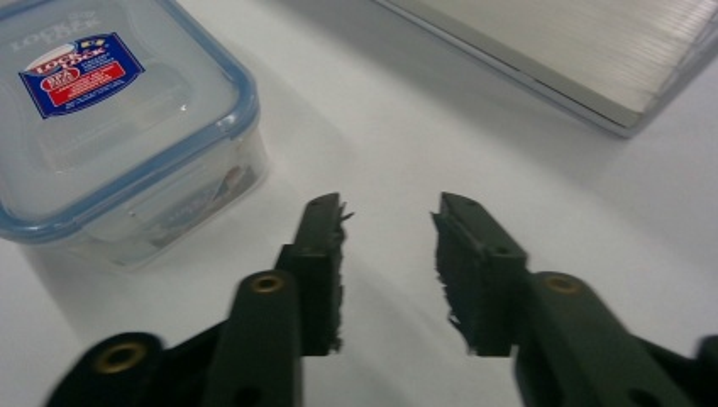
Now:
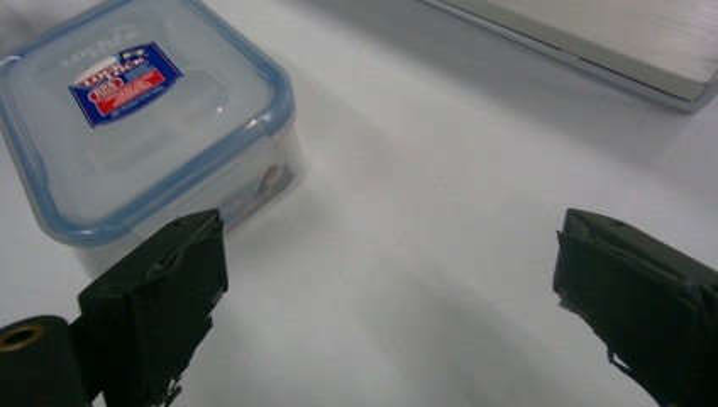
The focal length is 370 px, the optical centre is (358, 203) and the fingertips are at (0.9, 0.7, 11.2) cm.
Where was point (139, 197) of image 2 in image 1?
[92, 194]
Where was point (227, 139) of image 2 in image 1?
[190, 139]
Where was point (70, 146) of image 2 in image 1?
[17, 136]
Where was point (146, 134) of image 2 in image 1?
[103, 129]
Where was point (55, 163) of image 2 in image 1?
out of view
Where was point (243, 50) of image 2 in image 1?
[210, 49]
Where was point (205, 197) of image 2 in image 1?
[164, 196]
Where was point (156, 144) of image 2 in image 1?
[114, 140]
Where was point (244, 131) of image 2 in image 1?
[207, 131]
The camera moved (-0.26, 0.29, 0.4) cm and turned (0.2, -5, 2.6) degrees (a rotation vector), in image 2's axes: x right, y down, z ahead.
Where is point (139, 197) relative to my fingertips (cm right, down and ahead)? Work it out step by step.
In image 1: (92, 194)
Lens distortion: small
Without the rotation = (92, 194) rotated by (-0.2, 5, -2.6) degrees = (138, 206)
Parallax in y = 206 - 197 = 9 px, too small to triangulate
Estimated depth ~ 11.3 cm
Right of the camera = (x - centre x) * depth / focal length = (139 - 358) * 11.3 / 370 = -6.7 cm
Down from the camera = (y - centre y) * depth / focal length = (197 - 203) * 11.3 / 370 = -0.2 cm
From the fingertips = (right, down, depth) - fingertips = (-6.7, -0.2, 11.3) - (0.9, 0.7, 11.2) = (-7.6, -0.9, 0.1) cm
Between the fingers? no
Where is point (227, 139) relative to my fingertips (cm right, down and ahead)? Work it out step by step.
In image 1: (190, 139)
Lens distortion: small
Without the rotation = (190, 139) rotated by (-0.2, 5, -2.6) degrees = (225, 149)
Parallax in y = 149 - 139 = 10 px
Pixels from centre = 149 - 203 = -54 px
Depth = (focal length * move down - pixels from centre * move ahead) / parallax = (370 * 0.29 - (-54) * 0.4) / 10 = (107.3 - (-21.6)) / 10 = 128.9 / 10 = 12.9 cm
Right of the camera = (x - centre x) * depth / focal length = (227 - 358) * 12.9 / 370 = -4.6 cm
Down from the camera = (y - centre y) * depth / focal length = (139 - 203) * 12.9 / 370 = -2.2 cm
From the fingertips = (right, down, depth) - fingertips = (-4.6, -2.2, 12.9) - (0.9, 0.7, 11.2) = (-5.5, -2.9, 1.7) cm
Between the fingers? no
